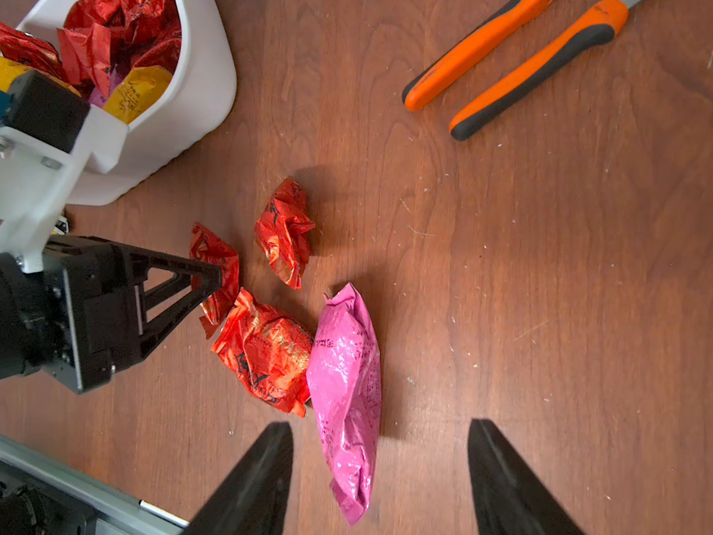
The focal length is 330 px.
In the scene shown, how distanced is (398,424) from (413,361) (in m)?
0.04

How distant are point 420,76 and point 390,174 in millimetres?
62

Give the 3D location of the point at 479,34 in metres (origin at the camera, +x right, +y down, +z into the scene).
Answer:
(0.077, -0.135, 0.195)

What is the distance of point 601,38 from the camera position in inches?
6.77

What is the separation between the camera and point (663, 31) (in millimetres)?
169

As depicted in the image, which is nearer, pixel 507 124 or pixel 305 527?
pixel 507 124

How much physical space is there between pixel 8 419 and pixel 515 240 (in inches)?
24.01

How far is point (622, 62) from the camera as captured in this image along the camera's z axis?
0.584ft

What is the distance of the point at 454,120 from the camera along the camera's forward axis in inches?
7.95

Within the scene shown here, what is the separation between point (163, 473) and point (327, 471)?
0.18 m

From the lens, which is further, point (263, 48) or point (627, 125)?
point (263, 48)

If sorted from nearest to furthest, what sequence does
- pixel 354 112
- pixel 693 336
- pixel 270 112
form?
pixel 693 336 → pixel 354 112 → pixel 270 112

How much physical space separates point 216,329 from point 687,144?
35.6 cm

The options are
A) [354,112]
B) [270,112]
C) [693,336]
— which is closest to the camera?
[693,336]

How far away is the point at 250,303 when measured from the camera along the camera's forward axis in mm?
247

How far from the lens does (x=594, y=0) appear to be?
0.18m

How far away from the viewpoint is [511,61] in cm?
20.3

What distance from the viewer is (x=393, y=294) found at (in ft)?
0.78

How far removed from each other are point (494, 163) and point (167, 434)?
1.192 ft

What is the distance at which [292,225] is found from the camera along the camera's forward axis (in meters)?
0.22

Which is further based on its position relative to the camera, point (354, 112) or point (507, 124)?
point (354, 112)

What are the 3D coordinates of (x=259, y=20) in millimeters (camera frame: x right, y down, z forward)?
(-83, -201, 289)

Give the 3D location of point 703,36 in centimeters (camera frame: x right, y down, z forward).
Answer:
(19.1, -11.9, 16.2)
